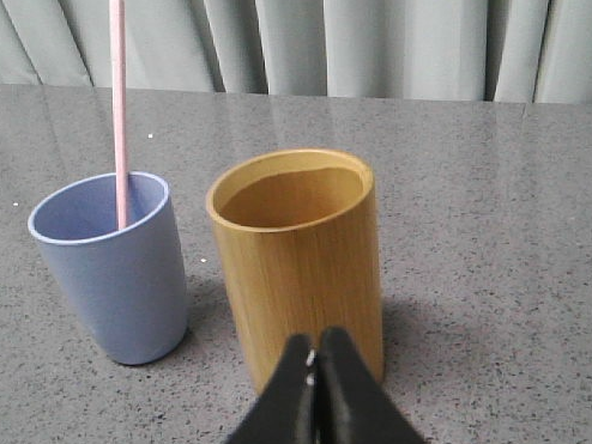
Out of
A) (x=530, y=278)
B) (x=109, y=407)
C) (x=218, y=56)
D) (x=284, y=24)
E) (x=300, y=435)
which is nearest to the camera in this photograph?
(x=300, y=435)

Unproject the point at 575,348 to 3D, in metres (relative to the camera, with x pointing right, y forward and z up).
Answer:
(0.163, 0.343, -0.074)

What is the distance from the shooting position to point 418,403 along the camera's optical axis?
325 mm

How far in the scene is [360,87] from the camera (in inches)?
28.49

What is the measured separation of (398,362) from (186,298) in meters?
0.140

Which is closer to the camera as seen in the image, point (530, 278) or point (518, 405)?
point (518, 405)

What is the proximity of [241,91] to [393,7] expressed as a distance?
23.0 cm

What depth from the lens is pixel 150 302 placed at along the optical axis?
34.7 centimetres

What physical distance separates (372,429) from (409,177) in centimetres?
47.6

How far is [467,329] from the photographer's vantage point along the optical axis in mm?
367

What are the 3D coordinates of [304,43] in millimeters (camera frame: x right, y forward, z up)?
(11, 744, 226)

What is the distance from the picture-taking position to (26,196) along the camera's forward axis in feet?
1.956

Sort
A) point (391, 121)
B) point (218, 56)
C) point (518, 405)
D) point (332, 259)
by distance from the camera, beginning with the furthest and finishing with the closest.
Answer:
point (218, 56), point (391, 121), point (518, 405), point (332, 259)

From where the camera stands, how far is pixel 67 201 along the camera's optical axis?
14.44 inches

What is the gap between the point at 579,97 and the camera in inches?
24.61

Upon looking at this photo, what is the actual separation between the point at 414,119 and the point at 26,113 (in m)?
0.514

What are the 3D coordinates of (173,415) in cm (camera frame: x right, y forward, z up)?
(-7.0, 34.0, -11.0)

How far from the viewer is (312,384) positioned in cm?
9.1

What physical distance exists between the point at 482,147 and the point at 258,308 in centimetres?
36.8

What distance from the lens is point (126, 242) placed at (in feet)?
1.046

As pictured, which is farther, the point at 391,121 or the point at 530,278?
the point at 391,121

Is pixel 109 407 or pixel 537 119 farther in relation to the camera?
pixel 537 119

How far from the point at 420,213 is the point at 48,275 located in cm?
30.2
